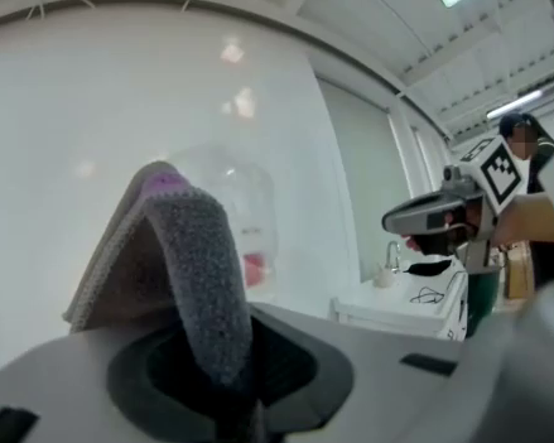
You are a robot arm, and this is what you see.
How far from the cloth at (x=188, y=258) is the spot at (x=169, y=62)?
Around 1158 mm.
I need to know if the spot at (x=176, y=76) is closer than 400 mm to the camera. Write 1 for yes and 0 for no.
0
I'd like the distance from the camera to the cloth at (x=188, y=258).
Around 60 mm.
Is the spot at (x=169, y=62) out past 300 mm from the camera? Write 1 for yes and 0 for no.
1
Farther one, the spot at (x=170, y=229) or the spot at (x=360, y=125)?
The spot at (x=360, y=125).
